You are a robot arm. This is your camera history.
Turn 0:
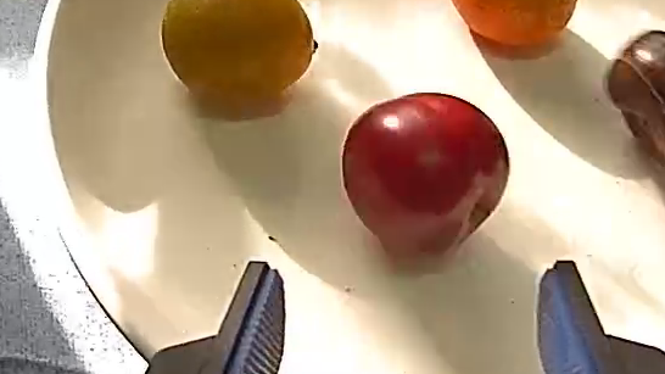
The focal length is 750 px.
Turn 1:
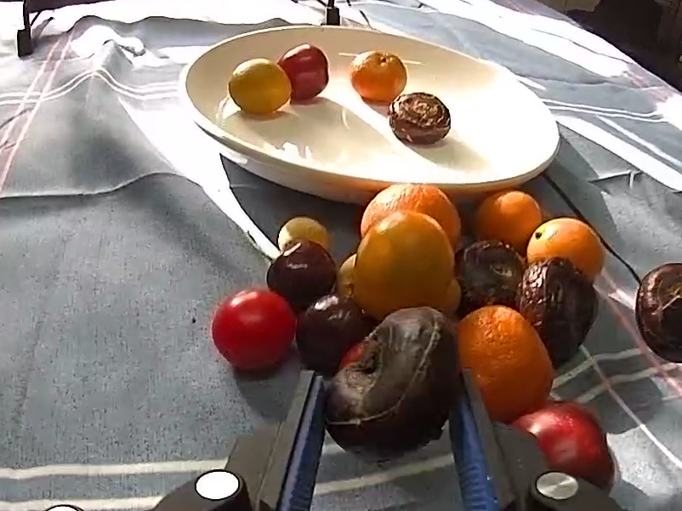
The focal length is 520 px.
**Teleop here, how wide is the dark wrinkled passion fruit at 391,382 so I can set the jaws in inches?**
1.4

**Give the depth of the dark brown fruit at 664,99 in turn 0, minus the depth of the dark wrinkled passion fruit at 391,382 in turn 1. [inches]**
4.1

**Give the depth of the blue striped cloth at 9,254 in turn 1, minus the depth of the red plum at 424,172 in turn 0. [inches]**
1.8

